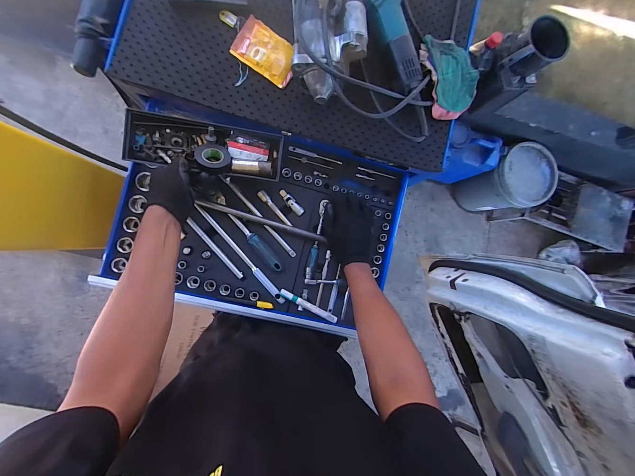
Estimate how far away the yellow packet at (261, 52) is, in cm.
52.1
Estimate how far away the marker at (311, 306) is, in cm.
59.6
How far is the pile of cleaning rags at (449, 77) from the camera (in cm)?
54.7
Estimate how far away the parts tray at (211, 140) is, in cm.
52.3
